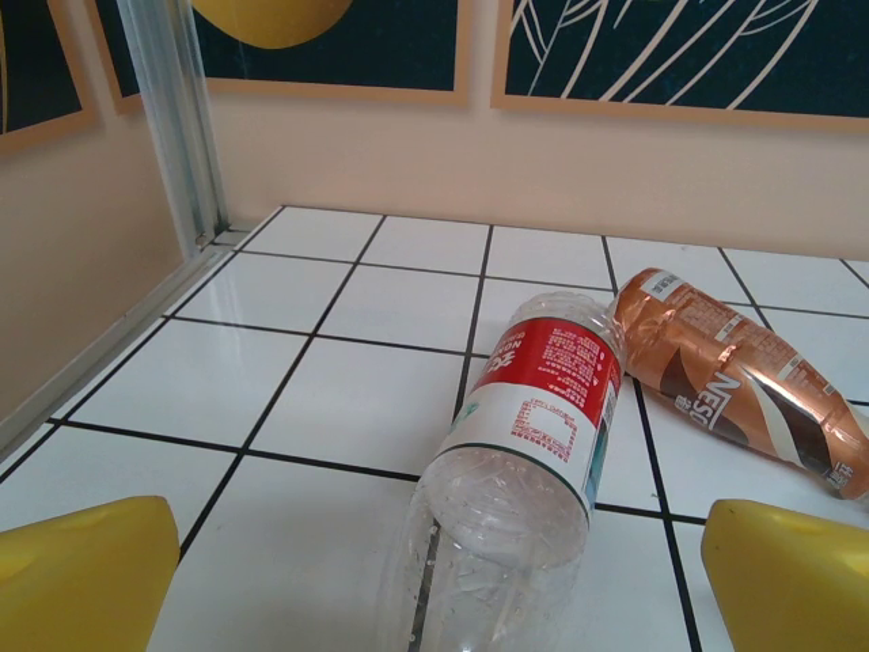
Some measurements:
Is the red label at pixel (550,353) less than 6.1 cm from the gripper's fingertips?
no
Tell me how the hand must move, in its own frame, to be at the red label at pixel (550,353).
right: 4.8 cm; down: 3.9 cm; forward: 13.2 cm
